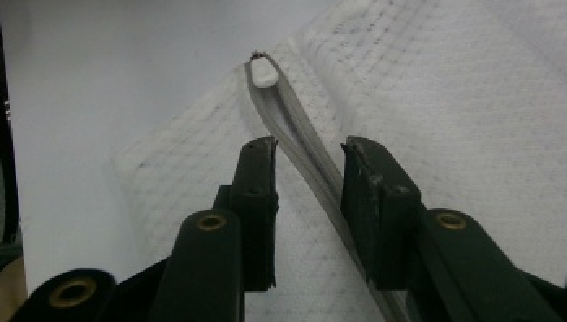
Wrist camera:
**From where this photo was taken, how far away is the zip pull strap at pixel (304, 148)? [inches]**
Around 5.5 inches.

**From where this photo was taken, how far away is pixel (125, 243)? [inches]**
Around 5.9 inches.

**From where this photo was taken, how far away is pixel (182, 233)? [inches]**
Around 2.7 inches.

